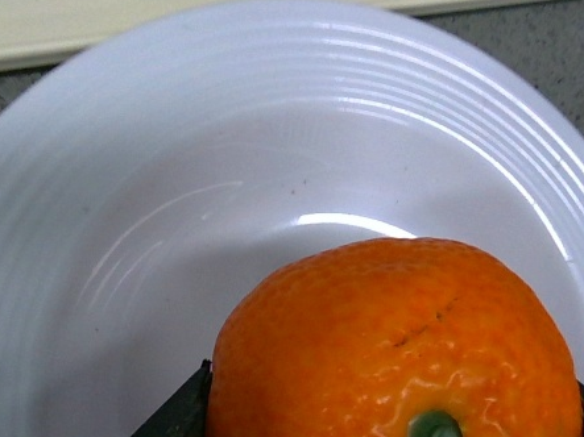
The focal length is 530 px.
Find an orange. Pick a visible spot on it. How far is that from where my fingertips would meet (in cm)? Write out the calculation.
Where the fingertips would meet: at (383, 391), depth ≈ 10.2 cm
Orange: at (371, 334), depth ≈ 7.5 cm
Forward = object depth - fingertip depth = 7.5 - 10.2 = -2.7 cm
Right of the fingertips ≈ -0.4 cm
Down from the fingertips ≈ -1.3 cm
Total distance = √(forward² + right² + down²) = √((-2.7)² + (-0.4)² + (-1.3)²) = 3.0 cm
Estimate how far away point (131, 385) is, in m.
0.133
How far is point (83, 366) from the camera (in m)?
0.123
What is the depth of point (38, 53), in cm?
14.2
